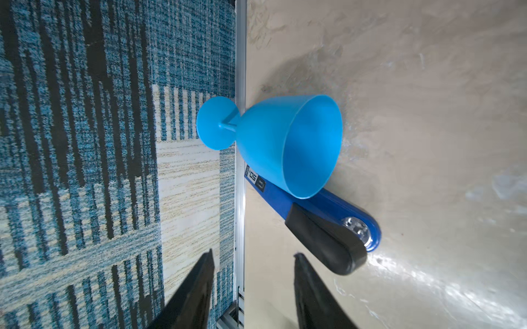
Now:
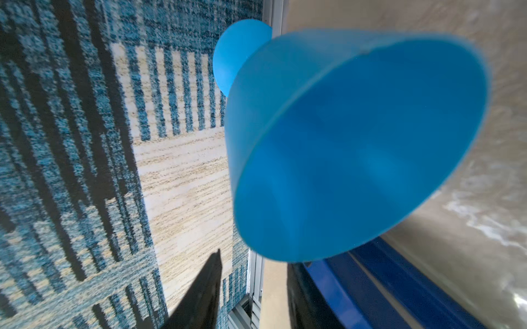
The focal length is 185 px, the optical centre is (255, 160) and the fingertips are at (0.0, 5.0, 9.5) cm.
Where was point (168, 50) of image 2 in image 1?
[180, 89]
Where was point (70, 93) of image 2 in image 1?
[128, 108]
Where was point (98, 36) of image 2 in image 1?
[146, 80]
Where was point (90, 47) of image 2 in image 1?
[142, 85]
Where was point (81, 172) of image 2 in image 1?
[125, 154]
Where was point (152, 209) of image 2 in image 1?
[162, 191]
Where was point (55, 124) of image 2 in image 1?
[118, 124]
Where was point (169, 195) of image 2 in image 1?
[174, 182]
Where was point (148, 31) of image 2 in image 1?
[171, 79]
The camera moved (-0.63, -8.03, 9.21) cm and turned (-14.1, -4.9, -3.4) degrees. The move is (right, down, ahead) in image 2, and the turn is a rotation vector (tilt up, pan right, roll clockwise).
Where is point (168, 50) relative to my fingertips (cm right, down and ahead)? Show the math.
Match in image 1: (180, 89)
Lens distortion: small
Corrected for the turn = (180, 89) rotated by (14.1, 4.9, 3.4) degrees = (195, 29)
Parallax in x = 195 - 168 = 27 px
Pixels from centre = 195 - 255 = -60 px
Depth = (focal length * move right - pixels from centre * move ahead) / parallax = (185 * (-0.63) - (-60) * 9.21) / 27 = (-116.55 - (-552.6)) / 27 = 436.05 / 27 = 16.2 cm
Right of the camera ≈ -7.5 cm
Down from the camera ≈ -9.0 cm
Offset = (right, down, depth) - fingertips = (-7.5, -9.0, 16.2) - (0.0, 5.0, 9.5) = (-7.5, -14.0, 6.7) cm
Between the fingers? no
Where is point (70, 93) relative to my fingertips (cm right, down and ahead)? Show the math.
Match in image 1: (128, 108)
Lens distortion: small
Corrected for the turn = (128, 108) rotated by (14.1, 4.9, 3.4) degrees = (143, 51)
Parallax in x = 143 - 70 = 73 px
Pixels from centre = 143 - 255 = -112 px
Depth = (focal length * move right - pixels from centre * move ahead) / parallax = (185 * (-0.63) - (-112) * 9.21) / 73 = (-116.55 - (-1031.52)) / 73 = 914.97 / 73 = 12.5 cm
Right of the camera ≈ -12.5 cm
Down from the camera ≈ -4.2 cm
Offset = (right, down, depth) - fingertips = (-12.5, -4.2, 12.5) - (0.0, 5.0, 9.5) = (-12.5, -9.2, 3.0) cm
Between the fingers? no
